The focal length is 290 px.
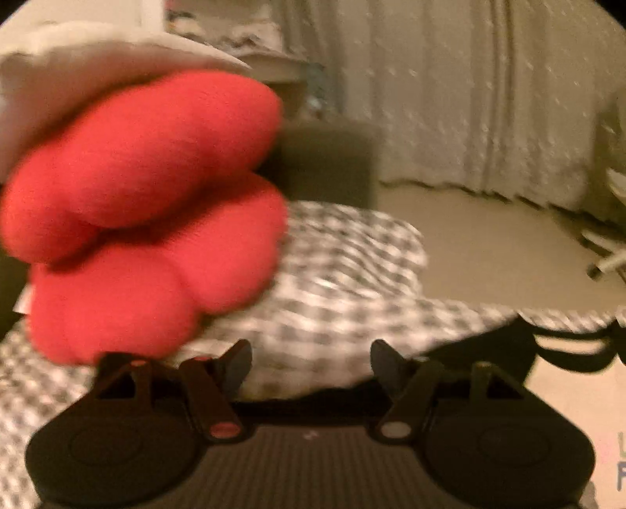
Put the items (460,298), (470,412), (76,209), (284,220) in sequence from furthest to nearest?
1. (460,298)
2. (284,220)
3. (76,209)
4. (470,412)

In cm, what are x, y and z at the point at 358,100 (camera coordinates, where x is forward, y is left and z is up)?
(135.6, -25.8, 94.3)

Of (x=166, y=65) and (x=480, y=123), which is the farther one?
(x=480, y=123)

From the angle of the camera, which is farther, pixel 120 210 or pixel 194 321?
pixel 194 321

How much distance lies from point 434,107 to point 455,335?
4.894ft

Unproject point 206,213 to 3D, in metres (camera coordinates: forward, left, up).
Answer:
(0.257, 0.097, 0.059)

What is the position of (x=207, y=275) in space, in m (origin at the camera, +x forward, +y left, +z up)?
(0.239, 0.087, 0.001)

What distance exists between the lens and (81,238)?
0.636 feet

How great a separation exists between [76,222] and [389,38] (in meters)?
1.611

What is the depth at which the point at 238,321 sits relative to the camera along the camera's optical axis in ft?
0.851

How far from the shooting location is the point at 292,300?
0.892ft

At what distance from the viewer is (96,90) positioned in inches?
6.77

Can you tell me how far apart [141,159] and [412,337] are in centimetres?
25.1

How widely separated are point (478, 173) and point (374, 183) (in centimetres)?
137.3

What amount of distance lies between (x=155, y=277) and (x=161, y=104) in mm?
139

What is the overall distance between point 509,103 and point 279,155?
4.852ft

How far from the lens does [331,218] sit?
16.45 inches

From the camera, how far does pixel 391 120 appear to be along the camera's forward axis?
1.370 metres

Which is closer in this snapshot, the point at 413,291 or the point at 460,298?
the point at 413,291

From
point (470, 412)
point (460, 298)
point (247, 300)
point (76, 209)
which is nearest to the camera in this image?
point (470, 412)

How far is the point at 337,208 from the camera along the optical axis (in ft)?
1.355

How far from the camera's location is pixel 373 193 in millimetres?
408

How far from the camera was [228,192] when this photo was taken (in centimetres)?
28.8
